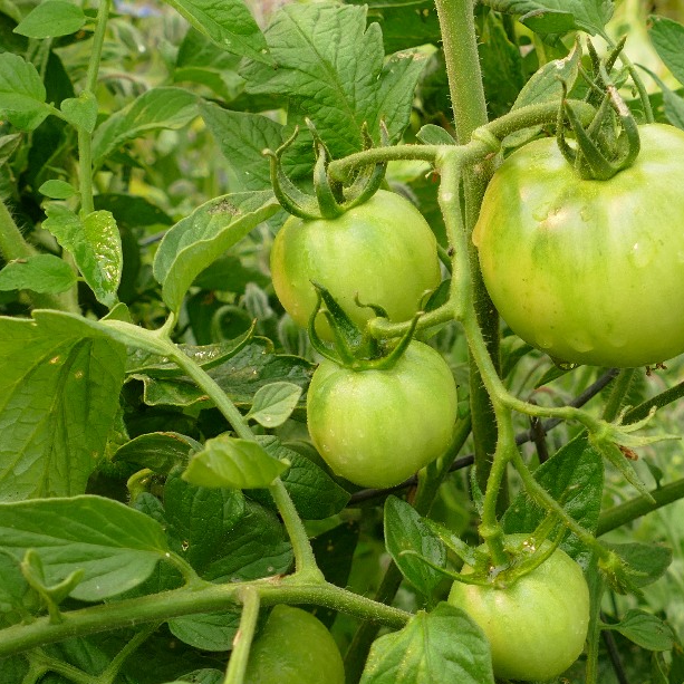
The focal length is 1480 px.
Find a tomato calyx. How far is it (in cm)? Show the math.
Position in the image: (604, 124)
Edge pixels: (595, 179), (620, 40)
Apparent size = sqrt((620 - 595)^2 + (179 - 40)^2) = 141 px
True size ≈ 3.3 cm
Distance = focal length * true size / apparent size = 1480 * 3.3 / 141 = 34.6 cm
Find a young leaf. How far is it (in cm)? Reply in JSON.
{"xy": [11, 427], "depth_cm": 36.9}
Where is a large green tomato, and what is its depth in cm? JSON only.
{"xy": [615, 250], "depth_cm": 33.7}
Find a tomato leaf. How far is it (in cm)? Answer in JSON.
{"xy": [77, 539], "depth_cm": 33.6}
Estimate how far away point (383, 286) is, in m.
0.371
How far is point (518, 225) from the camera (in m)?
0.348
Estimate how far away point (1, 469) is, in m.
0.371
